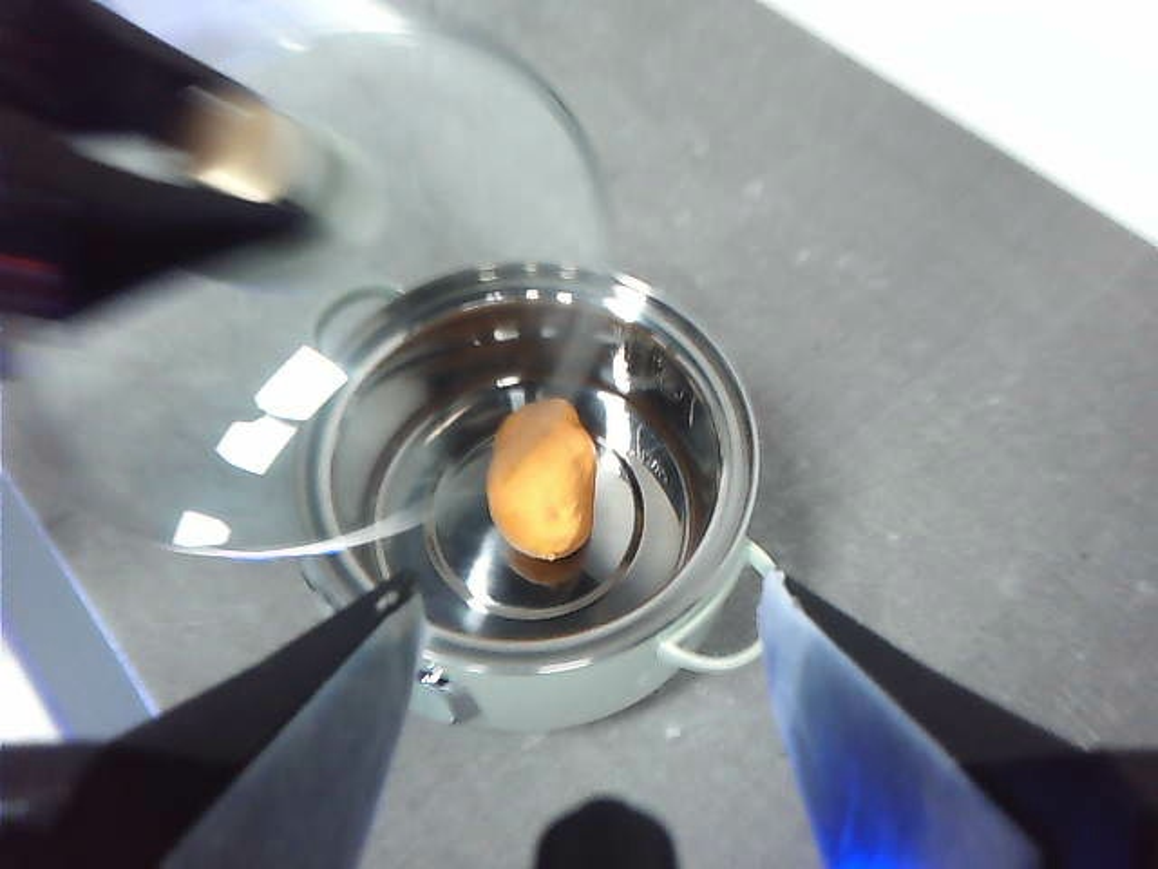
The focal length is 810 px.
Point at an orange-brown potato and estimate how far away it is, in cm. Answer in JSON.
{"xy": [543, 477], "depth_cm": 44.0}
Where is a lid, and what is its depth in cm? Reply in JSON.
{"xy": [435, 163], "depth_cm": 70.8}
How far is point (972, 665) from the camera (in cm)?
49.9
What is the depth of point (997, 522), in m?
0.547
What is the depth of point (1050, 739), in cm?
8.3
